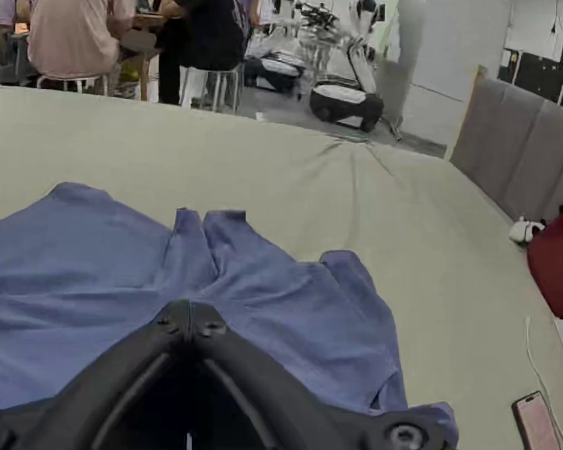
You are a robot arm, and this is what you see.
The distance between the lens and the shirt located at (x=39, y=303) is 260 millimetres.
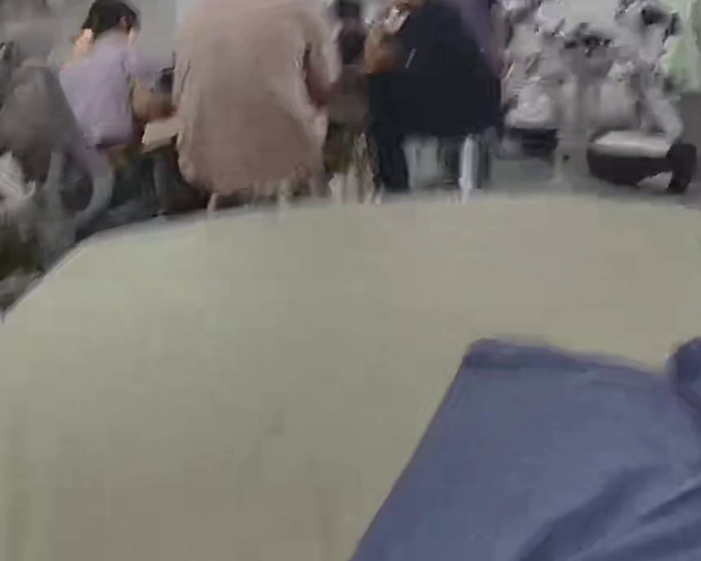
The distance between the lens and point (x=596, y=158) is 2671 millimetres.
